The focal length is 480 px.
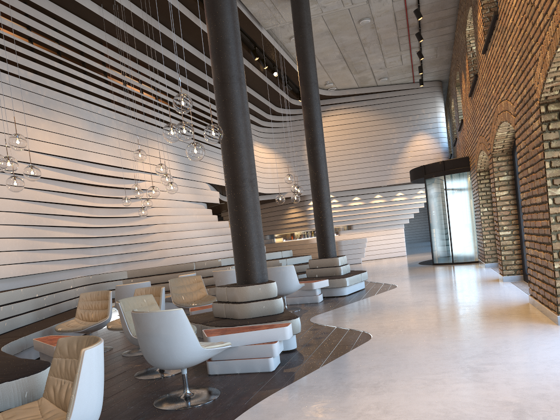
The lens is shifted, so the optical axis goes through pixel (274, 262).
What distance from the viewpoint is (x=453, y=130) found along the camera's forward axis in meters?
17.5

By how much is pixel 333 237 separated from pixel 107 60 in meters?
5.50

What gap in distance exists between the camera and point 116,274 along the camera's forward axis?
9855 millimetres

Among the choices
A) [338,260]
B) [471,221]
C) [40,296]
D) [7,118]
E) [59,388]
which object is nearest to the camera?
[59,388]

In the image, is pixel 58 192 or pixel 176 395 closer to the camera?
pixel 176 395

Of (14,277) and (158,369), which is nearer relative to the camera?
(158,369)

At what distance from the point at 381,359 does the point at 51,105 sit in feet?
21.0

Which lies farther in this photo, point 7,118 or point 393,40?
point 393,40

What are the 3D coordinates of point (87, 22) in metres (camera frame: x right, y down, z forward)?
(-3.31, -4.24, 8.54)

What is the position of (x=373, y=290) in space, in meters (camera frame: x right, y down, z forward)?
(1.94, 0.55, 9.45)

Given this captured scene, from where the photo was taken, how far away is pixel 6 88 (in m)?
6.74

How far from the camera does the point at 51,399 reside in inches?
106

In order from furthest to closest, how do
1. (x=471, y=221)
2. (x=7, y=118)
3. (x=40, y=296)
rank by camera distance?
1. (x=471, y=221)
2. (x=40, y=296)
3. (x=7, y=118)

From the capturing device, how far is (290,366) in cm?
447

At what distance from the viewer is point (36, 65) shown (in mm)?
7316

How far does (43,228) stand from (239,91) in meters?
4.01

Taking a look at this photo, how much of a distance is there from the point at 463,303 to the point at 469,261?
649 cm

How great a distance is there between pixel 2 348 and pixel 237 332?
2.69 meters

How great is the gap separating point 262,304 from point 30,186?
165 inches

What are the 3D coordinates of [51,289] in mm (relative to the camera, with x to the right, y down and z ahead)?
(-3566, 439, 7721)

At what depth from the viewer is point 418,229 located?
3334 cm

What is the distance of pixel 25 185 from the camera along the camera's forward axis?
22.9 feet

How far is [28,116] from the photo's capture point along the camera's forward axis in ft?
23.2
